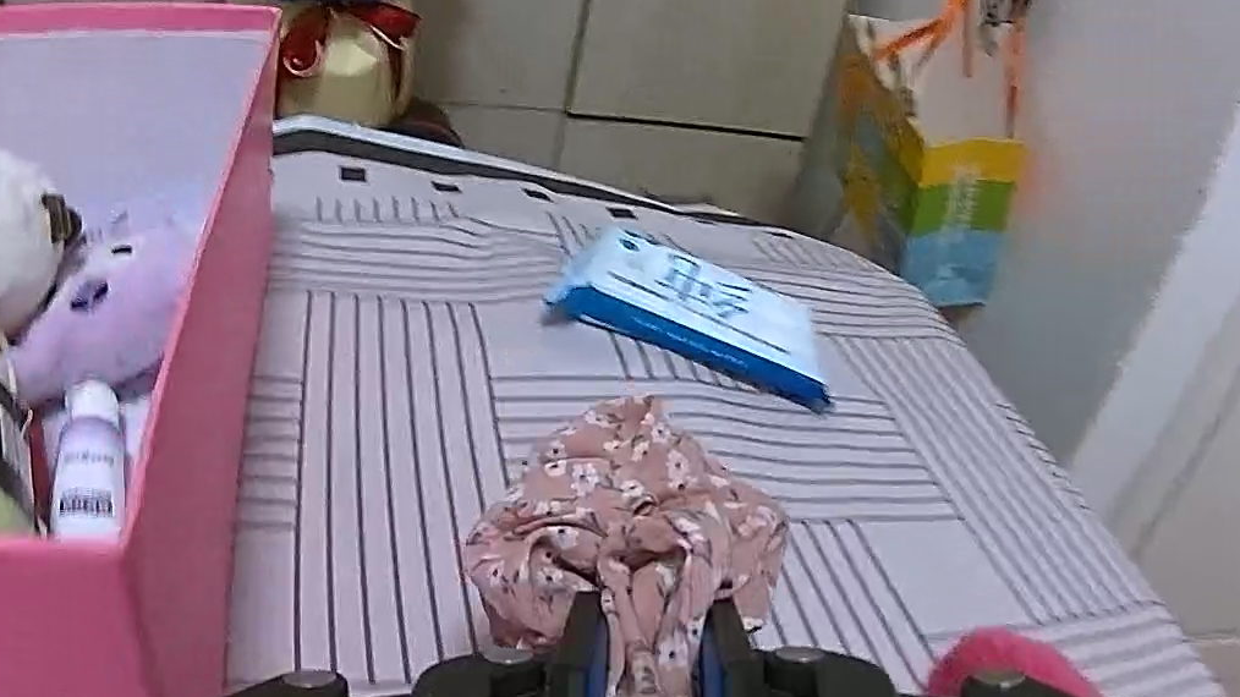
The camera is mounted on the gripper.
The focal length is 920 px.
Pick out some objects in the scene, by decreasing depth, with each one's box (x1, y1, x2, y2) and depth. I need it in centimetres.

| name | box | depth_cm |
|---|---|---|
| blue wipes packet | [544, 227, 830, 410] | 38.5 |
| purple plush toy | [10, 225, 193, 407] | 26.3 |
| white glue bottle | [50, 380, 127, 540] | 24.0 |

